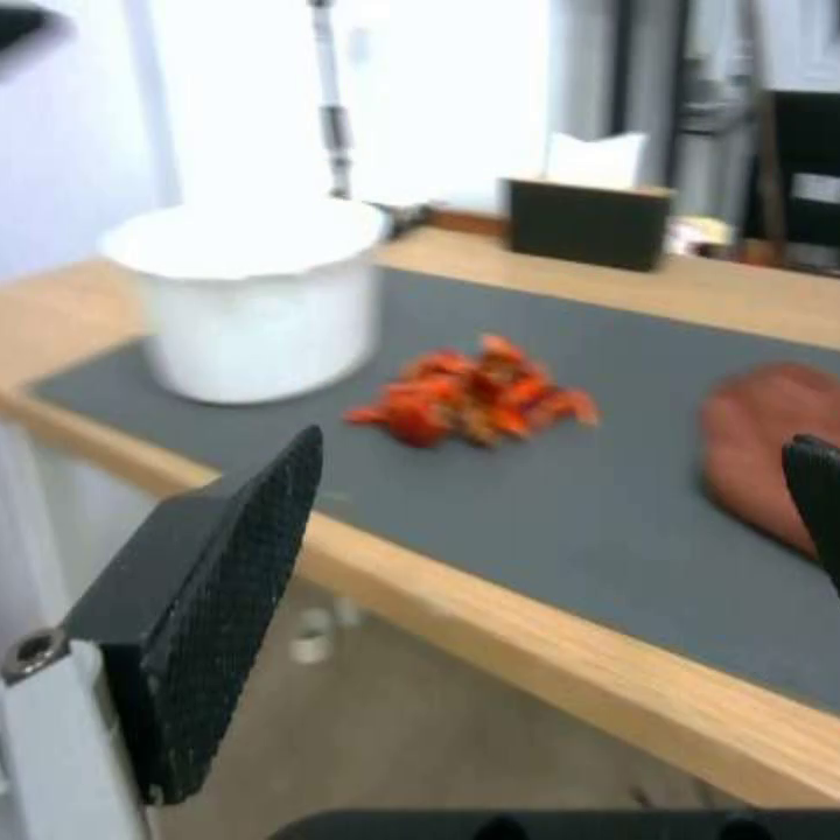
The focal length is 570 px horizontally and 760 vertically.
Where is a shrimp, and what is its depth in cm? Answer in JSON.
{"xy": [473, 397], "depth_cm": 44.0}
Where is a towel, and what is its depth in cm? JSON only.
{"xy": [761, 429], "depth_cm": 42.7}
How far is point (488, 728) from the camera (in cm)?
116.1
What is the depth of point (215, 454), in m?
0.42
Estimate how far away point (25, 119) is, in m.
0.98
